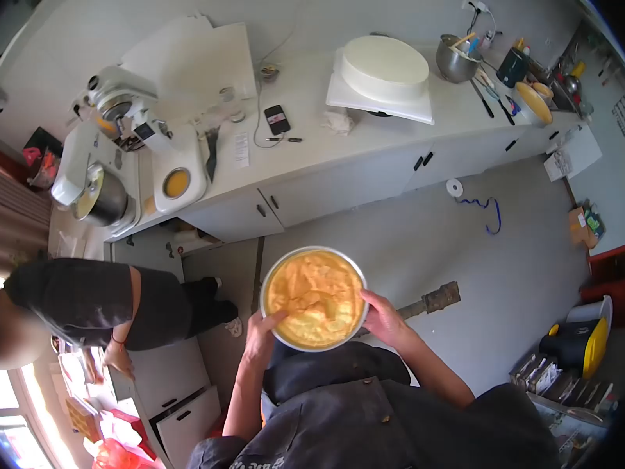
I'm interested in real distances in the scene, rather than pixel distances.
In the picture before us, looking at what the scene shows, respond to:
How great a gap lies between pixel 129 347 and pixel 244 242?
43.43 inches

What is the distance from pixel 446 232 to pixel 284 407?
5.242 ft

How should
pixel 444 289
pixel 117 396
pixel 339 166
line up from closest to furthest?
pixel 117 396, pixel 339 166, pixel 444 289

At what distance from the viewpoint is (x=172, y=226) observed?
1.364 metres

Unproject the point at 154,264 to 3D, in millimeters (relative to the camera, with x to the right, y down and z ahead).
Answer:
(-938, 187, 1203)

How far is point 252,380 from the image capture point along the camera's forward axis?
1.306 feet

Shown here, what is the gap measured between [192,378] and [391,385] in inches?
55.72

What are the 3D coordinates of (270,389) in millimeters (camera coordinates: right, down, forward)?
(-91, 357, 464)

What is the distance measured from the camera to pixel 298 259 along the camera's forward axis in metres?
0.499

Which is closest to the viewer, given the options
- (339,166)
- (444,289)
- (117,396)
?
(117,396)

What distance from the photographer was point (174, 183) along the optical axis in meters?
0.770

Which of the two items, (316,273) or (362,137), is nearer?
(316,273)

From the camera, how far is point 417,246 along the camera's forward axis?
1.590m

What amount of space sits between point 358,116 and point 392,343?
0.758 metres

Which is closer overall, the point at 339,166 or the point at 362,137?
the point at 362,137

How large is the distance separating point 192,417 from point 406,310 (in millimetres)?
1466

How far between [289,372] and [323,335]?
0.523 feet

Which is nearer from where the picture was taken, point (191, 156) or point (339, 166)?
point (191, 156)

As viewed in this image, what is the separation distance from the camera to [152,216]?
798 millimetres

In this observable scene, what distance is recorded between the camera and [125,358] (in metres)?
0.448

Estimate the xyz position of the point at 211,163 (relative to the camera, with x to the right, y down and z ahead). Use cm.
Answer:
(-38.2, -26.9, 82.9)

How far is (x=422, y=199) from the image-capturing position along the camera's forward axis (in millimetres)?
1545

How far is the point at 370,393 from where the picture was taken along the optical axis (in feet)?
0.935
